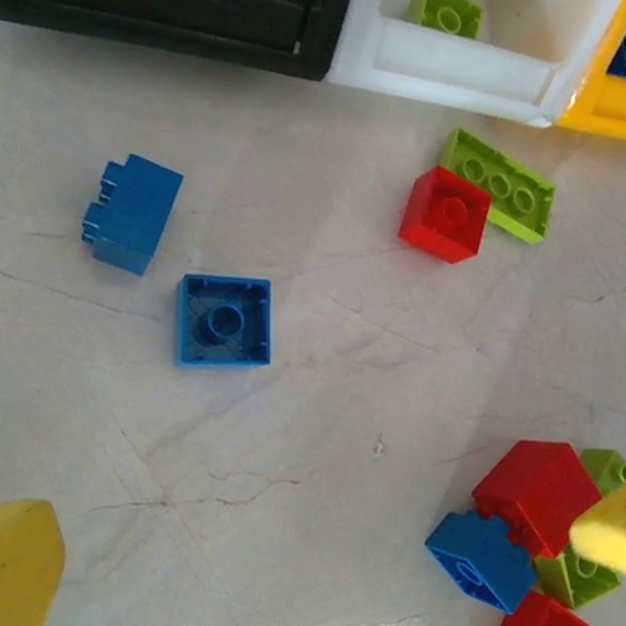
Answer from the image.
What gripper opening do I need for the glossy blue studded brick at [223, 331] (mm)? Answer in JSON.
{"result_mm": 32}
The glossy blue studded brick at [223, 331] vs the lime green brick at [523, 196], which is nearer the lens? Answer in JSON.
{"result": "glossy blue studded brick"}
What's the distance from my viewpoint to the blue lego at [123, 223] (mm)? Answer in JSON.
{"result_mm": 191}
